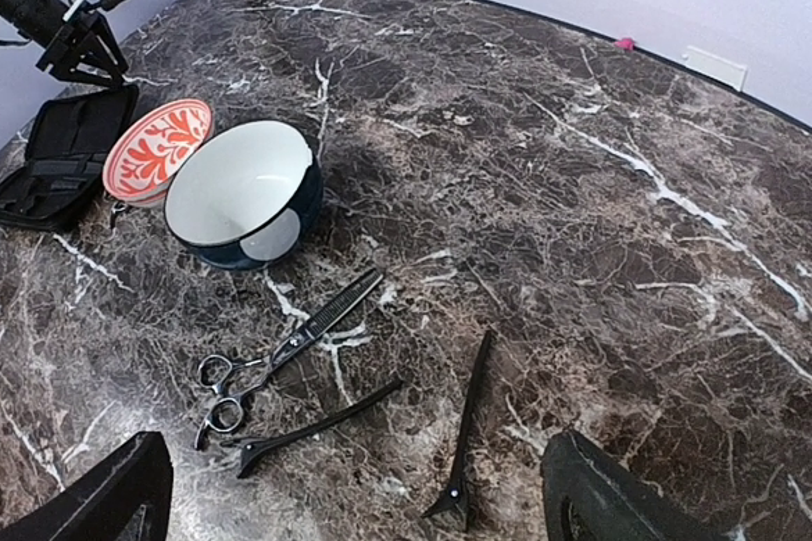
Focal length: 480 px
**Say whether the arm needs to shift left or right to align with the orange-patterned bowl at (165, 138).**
left

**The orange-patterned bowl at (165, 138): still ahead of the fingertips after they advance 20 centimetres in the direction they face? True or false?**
true

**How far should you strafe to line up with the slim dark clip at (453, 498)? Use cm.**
right 4.8 centimetres

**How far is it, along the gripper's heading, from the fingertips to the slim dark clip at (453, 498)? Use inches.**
2.6 inches

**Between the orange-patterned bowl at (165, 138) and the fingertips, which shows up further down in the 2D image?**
the fingertips

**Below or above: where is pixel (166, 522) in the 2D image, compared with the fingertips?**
below

